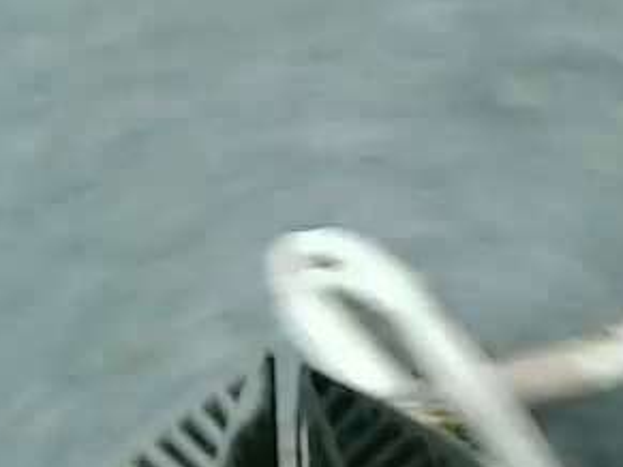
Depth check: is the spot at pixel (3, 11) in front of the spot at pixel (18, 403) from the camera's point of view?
No
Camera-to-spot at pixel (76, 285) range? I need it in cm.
Roughly 28.4cm
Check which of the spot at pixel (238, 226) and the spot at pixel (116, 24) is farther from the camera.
The spot at pixel (116, 24)
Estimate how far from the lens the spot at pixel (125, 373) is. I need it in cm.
Roughly 26.7cm
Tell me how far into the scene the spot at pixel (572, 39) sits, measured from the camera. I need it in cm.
Roughly 31.4cm
